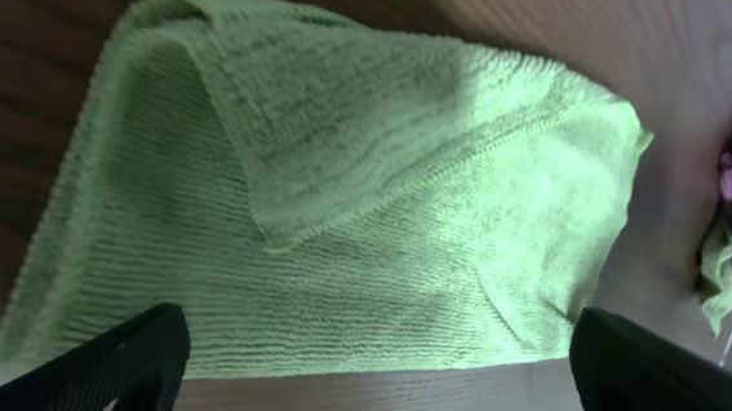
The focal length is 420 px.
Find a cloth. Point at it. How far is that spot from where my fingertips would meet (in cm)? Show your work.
Where the fingertips would meet: at (370, 327), depth ≈ 9.5 cm
Cloth: at (344, 184), depth ≈ 12.0 cm
Forward = object depth − fingertip depth = 12.0 − 9.5 = 2.5 cm
Right of the fingertips ≈ -0.8 cm
Down from the fingertips ≈ -3.2 cm
Straight-line distance = √(forward² + right² + down²) = √(2.5² + (-0.8)² + (-3.2)²) = 4.1 cm
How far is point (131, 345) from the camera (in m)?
0.077
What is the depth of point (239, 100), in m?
0.092
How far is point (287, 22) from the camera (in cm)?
9.9
